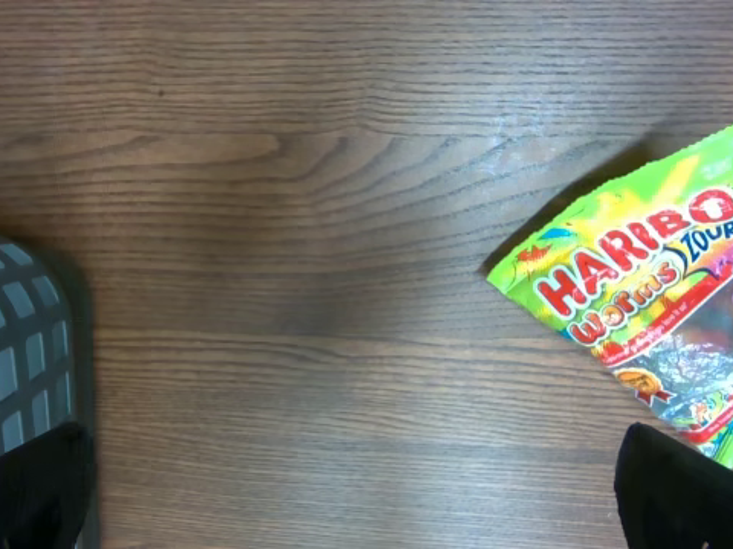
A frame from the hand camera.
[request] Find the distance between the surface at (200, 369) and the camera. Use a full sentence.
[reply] From where the picture was taken, the surface at (200, 369) is about 32.1 centimetres away.
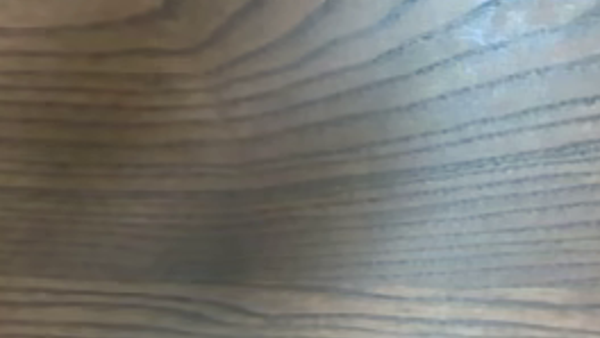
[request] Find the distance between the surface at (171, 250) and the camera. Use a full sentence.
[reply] From where the picture was taken, the surface at (171, 250) is about 30.8 centimetres away.
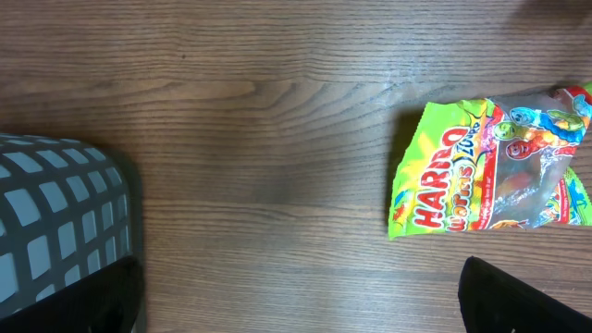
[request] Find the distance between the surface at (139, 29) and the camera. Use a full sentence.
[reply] From where the picture was taken, the surface at (139, 29) is about 28.8 centimetres away.
